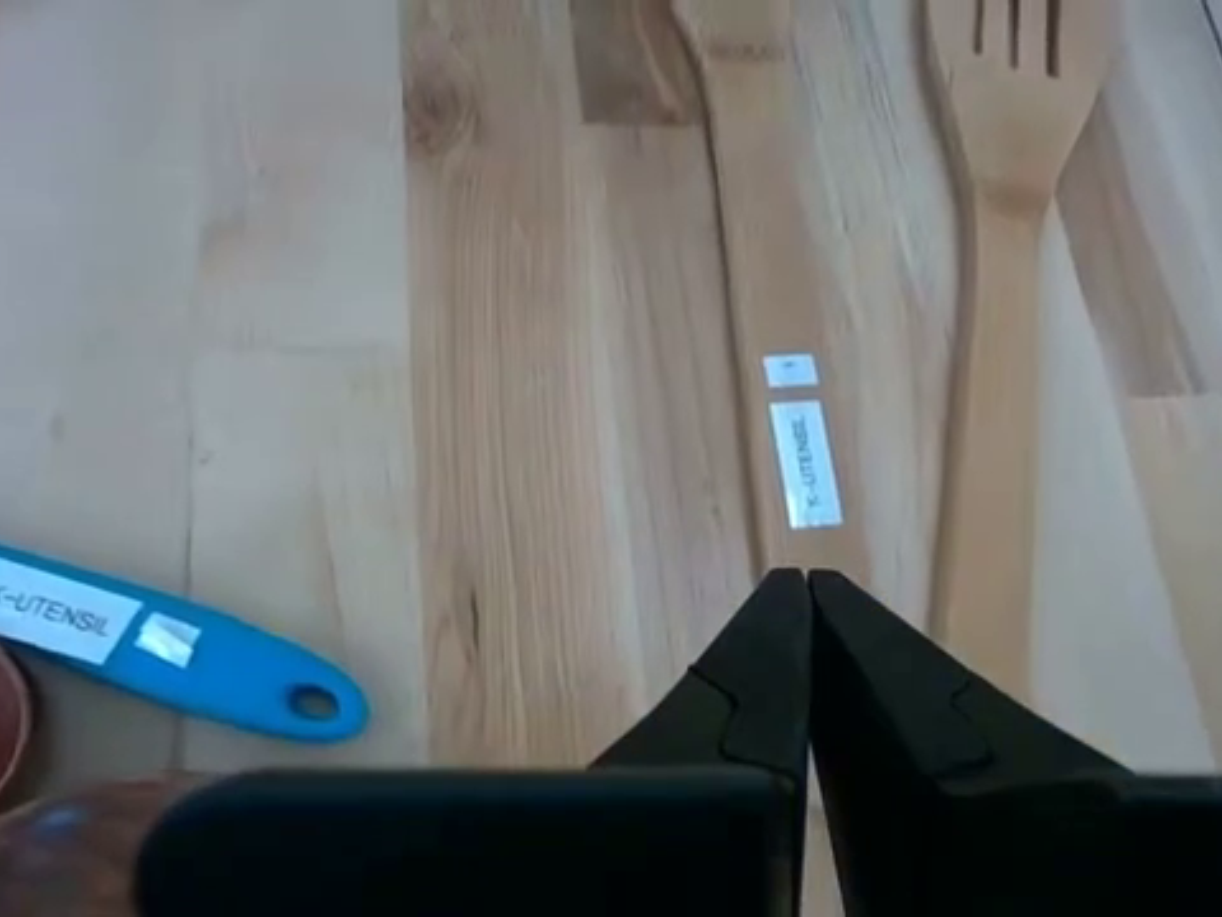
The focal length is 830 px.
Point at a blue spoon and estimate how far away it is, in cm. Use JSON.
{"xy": [131, 635], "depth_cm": 14.6}
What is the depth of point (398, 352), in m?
0.184
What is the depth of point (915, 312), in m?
0.215
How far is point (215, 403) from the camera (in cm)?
17.3
